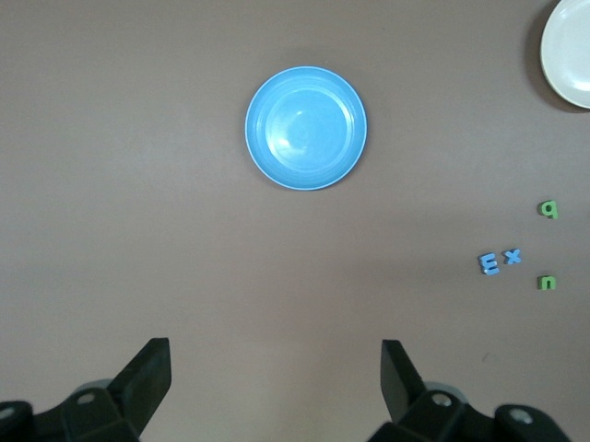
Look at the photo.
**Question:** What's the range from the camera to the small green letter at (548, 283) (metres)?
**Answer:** 0.621 metres or so.

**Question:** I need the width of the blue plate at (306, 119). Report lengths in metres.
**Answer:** About 0.199 metres across.

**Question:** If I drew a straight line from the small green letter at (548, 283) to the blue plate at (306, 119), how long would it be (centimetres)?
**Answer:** About 50.9 centimetres, straight-line.

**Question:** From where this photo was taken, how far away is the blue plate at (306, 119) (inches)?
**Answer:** The blue plate at (306, 119) sits about 23.6 inches away.

